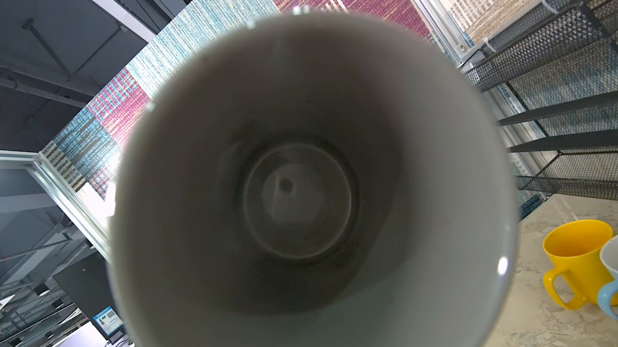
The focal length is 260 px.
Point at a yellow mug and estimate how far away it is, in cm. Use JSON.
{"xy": [575, 258], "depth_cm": 36.5}
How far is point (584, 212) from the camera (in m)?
0.54
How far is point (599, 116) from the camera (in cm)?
49.3
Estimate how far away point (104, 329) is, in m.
0.76
